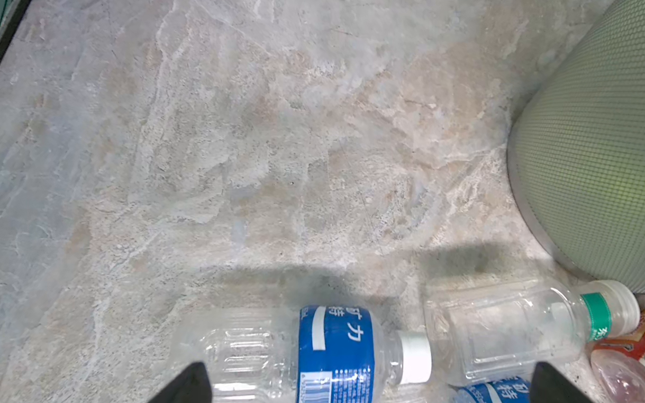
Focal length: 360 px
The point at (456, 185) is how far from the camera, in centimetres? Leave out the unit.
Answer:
32.2
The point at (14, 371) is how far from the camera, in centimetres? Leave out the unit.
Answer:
26.8
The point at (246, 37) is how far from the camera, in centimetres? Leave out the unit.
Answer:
35.3
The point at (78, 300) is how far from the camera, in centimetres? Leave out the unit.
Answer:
28.1
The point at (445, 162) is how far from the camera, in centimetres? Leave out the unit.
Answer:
32.8
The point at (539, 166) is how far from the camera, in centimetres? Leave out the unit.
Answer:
28.4
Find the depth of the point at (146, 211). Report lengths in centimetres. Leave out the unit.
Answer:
30.1
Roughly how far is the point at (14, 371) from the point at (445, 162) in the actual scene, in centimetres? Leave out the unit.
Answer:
34.8
